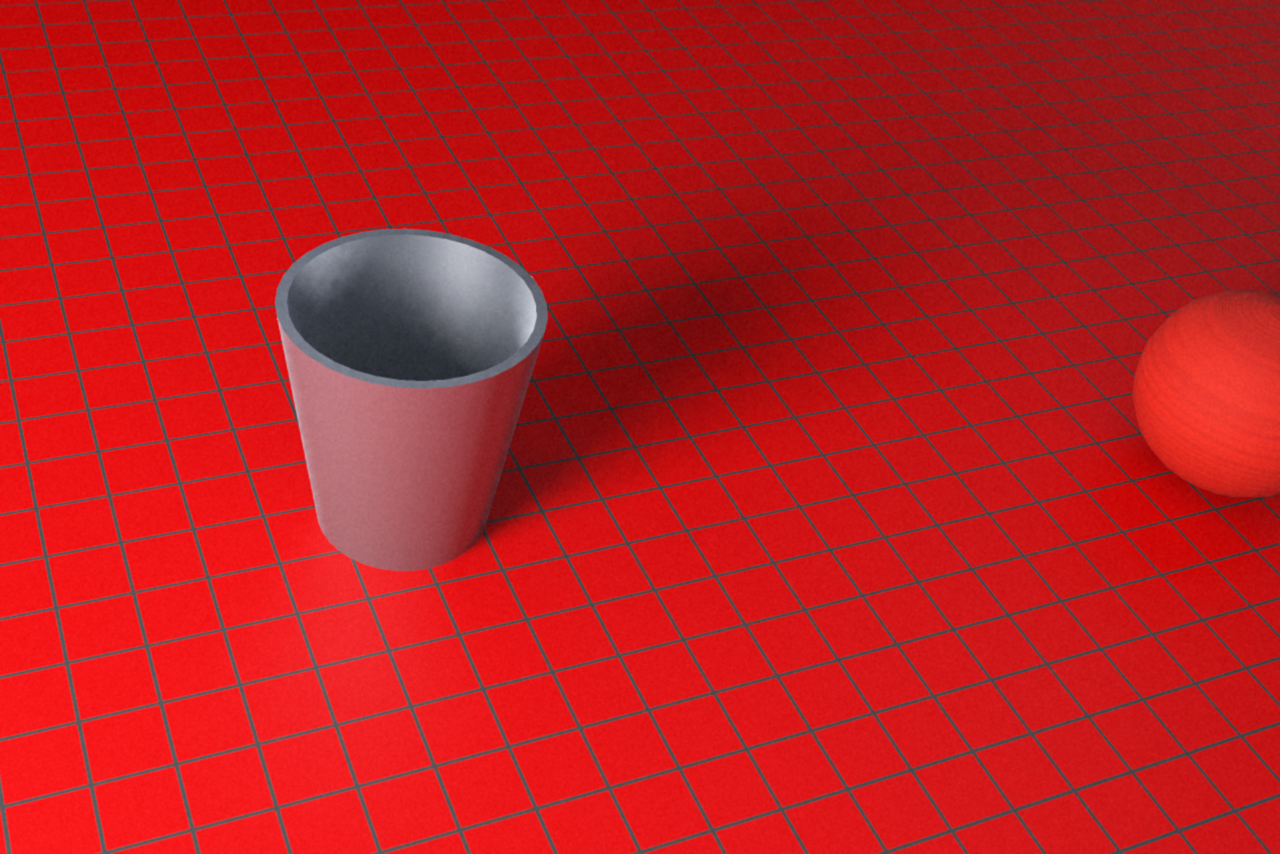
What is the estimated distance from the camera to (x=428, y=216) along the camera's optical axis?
0.564 m

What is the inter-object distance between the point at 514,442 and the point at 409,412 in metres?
0.101

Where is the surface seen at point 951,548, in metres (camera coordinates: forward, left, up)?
(0.463, -0.097, -0.038)

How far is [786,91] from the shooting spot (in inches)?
26.93

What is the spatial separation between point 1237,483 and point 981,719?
13.2 cm

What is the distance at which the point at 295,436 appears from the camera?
460mm

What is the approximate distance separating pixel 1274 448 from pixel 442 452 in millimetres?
259

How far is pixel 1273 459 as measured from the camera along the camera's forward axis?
0.465 metres

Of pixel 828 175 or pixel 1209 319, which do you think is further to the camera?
pixel 828 175

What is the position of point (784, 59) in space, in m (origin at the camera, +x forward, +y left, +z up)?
(0.709, -0.069, 0.175)

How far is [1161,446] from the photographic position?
486 mm

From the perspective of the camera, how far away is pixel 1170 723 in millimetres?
420

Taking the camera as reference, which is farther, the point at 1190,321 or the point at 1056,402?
the point at 1056,402

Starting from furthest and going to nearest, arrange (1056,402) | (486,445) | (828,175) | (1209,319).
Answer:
1. (828,175)
2. (1056,402)
3. (1209,319)
4. (486,445)

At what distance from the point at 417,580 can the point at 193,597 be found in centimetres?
6.1

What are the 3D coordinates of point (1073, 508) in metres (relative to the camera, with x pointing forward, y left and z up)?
(0.486, -0.141, -0.027)

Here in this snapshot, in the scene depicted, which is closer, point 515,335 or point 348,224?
point 515,335

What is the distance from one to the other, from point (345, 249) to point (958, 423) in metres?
0.221

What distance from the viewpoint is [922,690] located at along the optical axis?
1.366 feet

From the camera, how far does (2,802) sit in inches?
13.76

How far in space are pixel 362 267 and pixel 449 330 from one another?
3.2cm

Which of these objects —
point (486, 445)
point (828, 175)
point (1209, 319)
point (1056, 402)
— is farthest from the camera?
point (828, 175)

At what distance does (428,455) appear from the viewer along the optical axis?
38.7 cm
